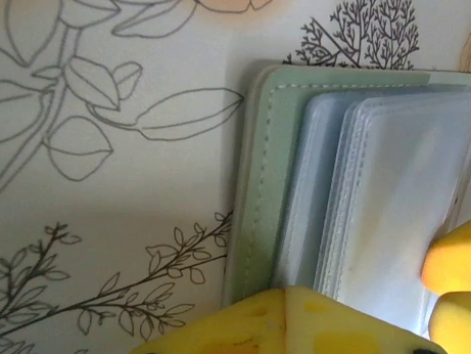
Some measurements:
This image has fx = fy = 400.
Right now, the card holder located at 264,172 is 4cm from the gripper tips.
